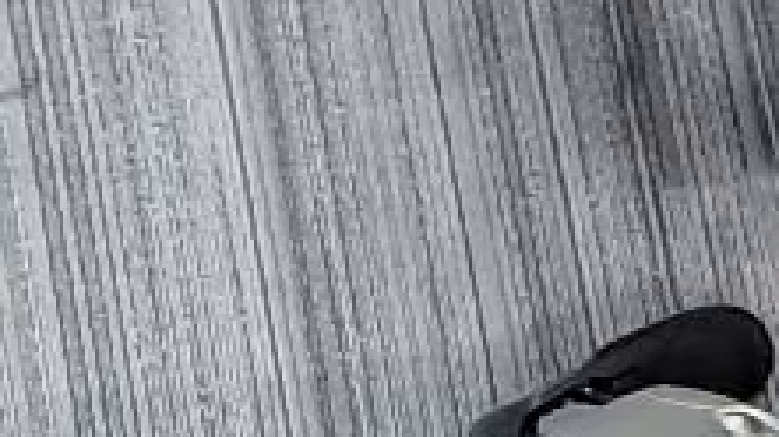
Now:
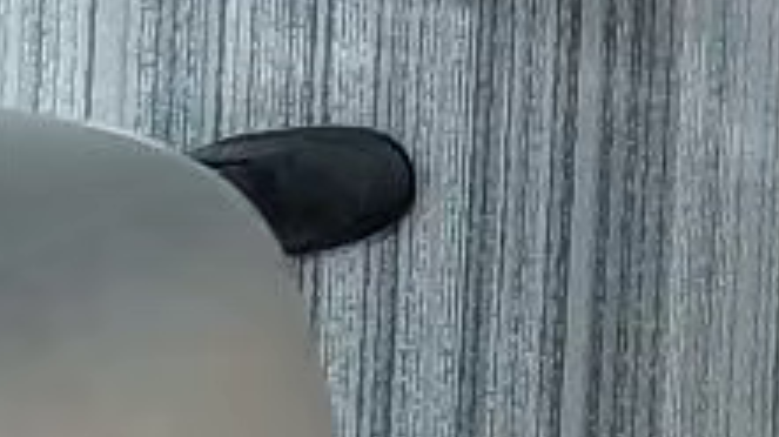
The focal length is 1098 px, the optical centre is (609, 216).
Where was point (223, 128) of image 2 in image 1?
[599, 339]
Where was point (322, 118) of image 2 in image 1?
[678, 307]
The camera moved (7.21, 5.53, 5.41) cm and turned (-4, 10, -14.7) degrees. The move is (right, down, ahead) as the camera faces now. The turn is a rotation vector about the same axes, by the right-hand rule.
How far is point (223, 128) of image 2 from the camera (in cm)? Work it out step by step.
Same point in image 1: (599, 339)
Lens distortion: small
With the camera's turn undone = (599, 339) rotated by (4, -10, 14.7) degrees = (386, 233)
Shift in x = 386 - 223 = 163 px
Pixels from centre = 386 - 609 = -223 px
Depth = (focal length * move right - pixels from centre * move ahead) / shift = (1098 * 7.21 - (-223) * 5.41) / 163 = (7916.58 - (-1206.43)) / 163 = 9123.01 / 163 = 56.0 cm
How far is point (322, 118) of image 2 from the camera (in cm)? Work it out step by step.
Same point in image 1: (678, 307)
Lens distortion: small
With the camera's turn undone = (678, 307) rotated by (4, -10, 14.7) degrees = (472, 221)
Shift in x = 472 - 322 = 150 px
Pixels from centre = 472 - 609 = -137 px
Depth = (focal length * move right - pixels from centre * move ahead) / shift = (1098 * 7.21 - (-137) * 5.41) / 150 = (7916.58 - (-741.17)) / 150 = 8657.75 / 150 = 57.7 cm
